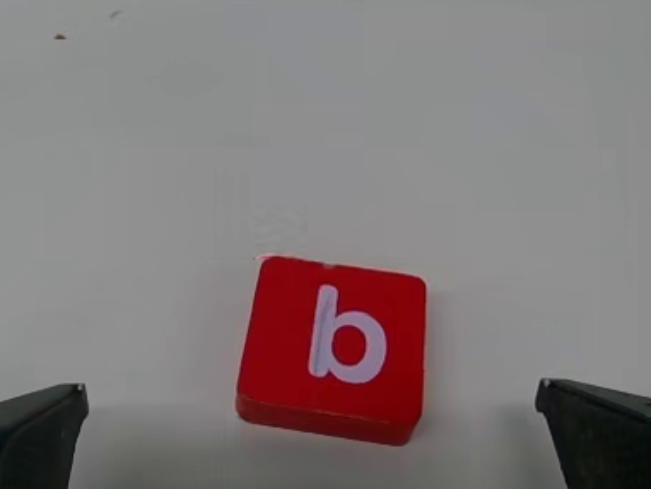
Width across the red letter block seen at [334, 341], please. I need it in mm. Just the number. 31
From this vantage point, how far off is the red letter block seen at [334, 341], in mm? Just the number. 120
